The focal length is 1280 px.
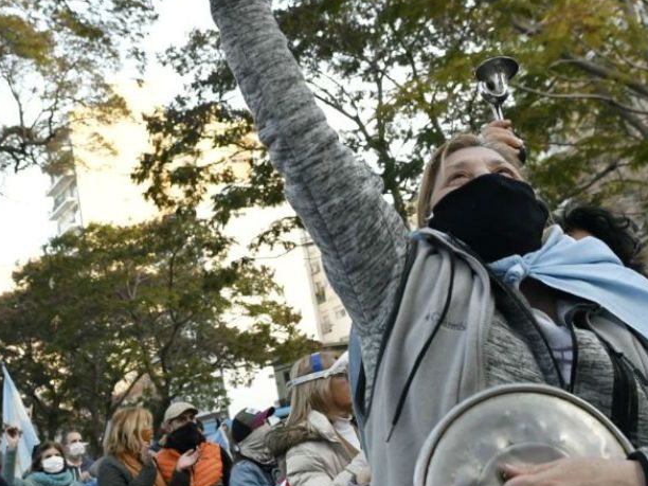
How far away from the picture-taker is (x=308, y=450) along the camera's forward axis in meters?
5.55

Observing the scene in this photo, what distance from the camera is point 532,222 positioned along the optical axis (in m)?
2.16

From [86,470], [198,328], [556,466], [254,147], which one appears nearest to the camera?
[556,466]

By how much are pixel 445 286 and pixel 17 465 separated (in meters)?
8.95

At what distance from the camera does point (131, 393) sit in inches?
1788

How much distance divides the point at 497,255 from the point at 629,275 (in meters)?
0.22

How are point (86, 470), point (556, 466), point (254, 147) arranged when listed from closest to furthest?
point (556, 466)
point (86, 470)
point (254, 147)

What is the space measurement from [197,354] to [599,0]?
26580 mm

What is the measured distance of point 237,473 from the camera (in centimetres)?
757

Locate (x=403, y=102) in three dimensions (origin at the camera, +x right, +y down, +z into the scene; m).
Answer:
(0.82, -1.45, 13.16)

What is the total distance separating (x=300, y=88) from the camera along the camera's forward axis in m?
2.05

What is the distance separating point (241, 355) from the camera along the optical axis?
38155 millimetres

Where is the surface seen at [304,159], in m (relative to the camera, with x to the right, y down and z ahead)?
(-0.03, -0.13, 1.99)

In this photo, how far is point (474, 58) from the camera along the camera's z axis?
11776mm

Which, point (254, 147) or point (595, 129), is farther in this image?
point (254, 147)

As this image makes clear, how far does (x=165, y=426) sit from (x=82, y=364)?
29.9 metres

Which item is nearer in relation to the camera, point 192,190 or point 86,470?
point 86,470

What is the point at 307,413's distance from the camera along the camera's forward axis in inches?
222

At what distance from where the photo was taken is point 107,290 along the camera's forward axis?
3552 centimetres

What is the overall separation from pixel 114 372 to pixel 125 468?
30109mm

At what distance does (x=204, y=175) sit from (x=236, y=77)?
55.6 feet

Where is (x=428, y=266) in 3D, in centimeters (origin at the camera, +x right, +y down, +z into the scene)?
(16, 4, 198)
